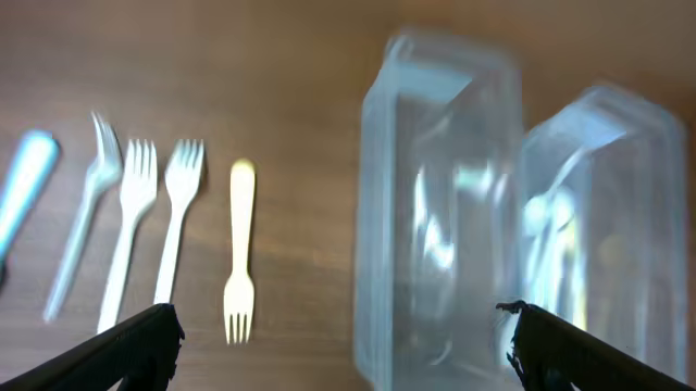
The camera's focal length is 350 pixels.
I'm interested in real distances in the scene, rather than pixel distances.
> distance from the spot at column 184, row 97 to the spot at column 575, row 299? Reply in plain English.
A string stretched from the spot at column 184, row 97 to the spot at column 575, row 299 would measure 0.492 m.
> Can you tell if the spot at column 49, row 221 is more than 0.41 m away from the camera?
nope
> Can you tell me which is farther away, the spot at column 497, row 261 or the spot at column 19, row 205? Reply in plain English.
Depth comparison of the spot at column 497, row 261 and the spot at column 19, row 205: the farther is the spot at column 497, row 261.
